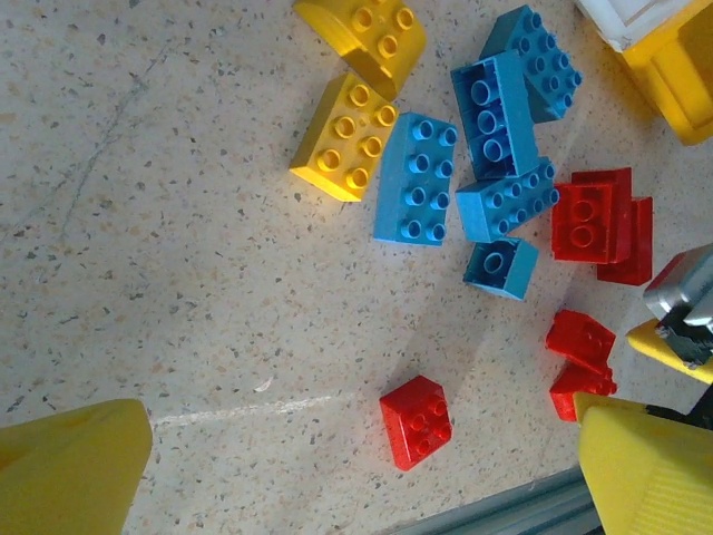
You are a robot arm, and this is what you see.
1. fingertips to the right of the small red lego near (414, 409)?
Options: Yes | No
No
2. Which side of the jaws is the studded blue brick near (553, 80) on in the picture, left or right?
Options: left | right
right
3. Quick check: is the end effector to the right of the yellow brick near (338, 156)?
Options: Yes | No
Yes
